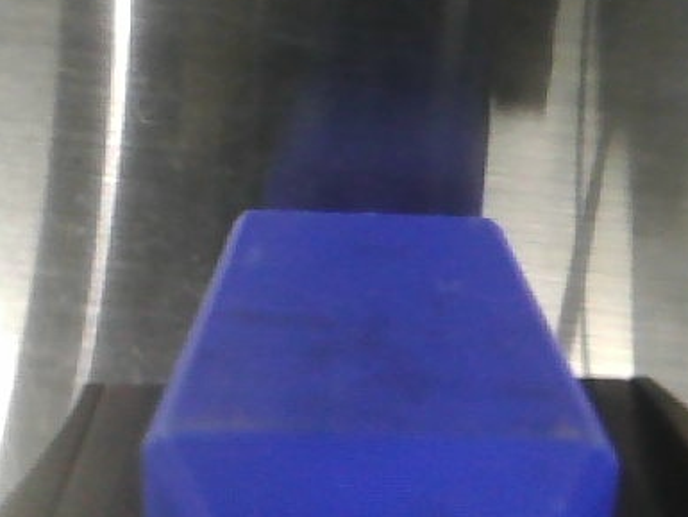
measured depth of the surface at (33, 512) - 8.4 cm
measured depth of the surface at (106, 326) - 17.1 cm
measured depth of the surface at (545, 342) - 8.9 cm
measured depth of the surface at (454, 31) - 14.8 cm
